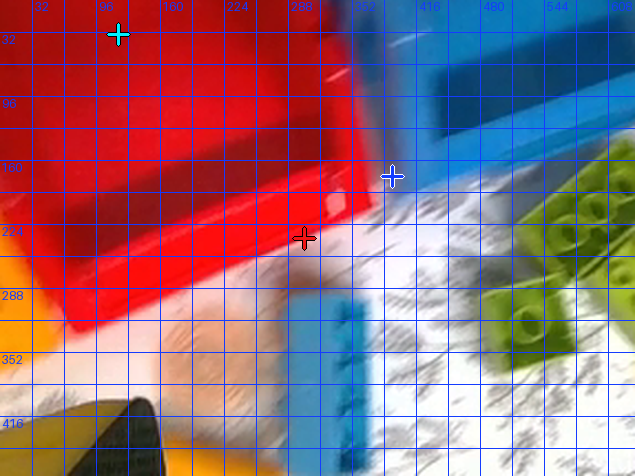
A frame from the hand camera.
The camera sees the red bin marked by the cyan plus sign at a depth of thirty-six centimetres.
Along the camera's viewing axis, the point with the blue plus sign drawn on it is thirty-one centimetres out.
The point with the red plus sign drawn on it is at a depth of thirty-three centimetres.
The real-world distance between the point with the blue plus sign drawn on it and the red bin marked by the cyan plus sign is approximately fourteen centimetres.
